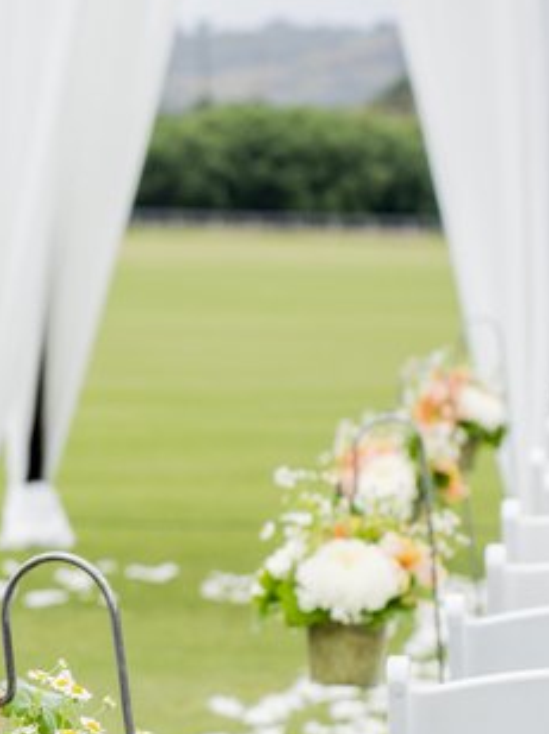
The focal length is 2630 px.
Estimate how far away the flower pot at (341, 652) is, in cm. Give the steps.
Endpoints: (307, 656), (385, 656)
Actual size ≈ 14.5 cm
Apparent size = 385 - 307 = 78 px
Depth = focal length * actual size / apparent size = 2630 * 14.5 / 78 = 488.9 cm
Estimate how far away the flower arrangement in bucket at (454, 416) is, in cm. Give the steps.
Endpoints: (459, 358), (459, 464)
Actual size ≈ 26.4 cm
Apparent size = 464 - 358 = 106 px
Depth = focal length * actual size / apparent size = 2630 * 26.4 / 106 = 655.0 cm
